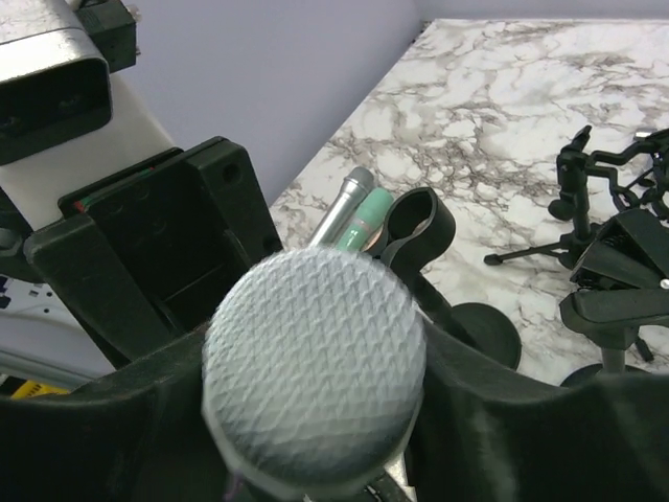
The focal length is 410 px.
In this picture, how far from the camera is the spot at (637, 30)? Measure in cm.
about 58.9 cm
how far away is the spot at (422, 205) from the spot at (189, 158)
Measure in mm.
about 215 mm
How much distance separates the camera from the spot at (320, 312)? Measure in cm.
about 9.6 cm
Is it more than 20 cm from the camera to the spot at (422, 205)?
yes
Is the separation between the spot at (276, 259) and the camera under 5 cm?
no
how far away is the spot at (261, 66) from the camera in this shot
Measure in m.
about 0.758 m
